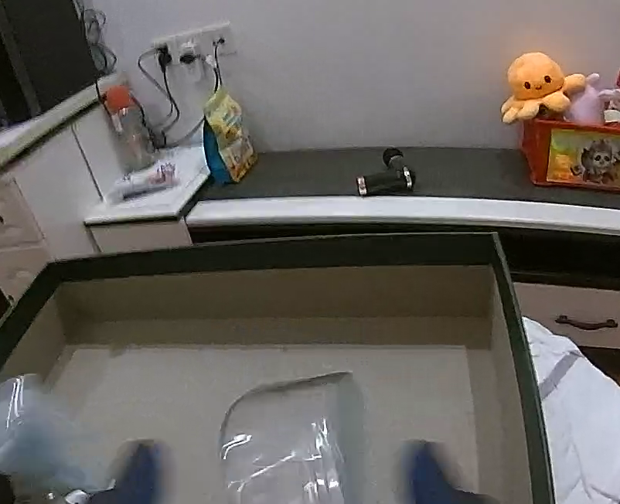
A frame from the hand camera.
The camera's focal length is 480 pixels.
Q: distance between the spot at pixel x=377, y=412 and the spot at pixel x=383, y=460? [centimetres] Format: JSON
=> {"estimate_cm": 2.8}
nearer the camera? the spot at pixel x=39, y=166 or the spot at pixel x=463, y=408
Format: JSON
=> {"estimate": "spot at pixel x=463, y=408"}
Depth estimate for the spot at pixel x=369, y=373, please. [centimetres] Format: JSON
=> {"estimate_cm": 23.9}
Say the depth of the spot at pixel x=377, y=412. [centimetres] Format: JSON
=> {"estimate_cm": 21.9}
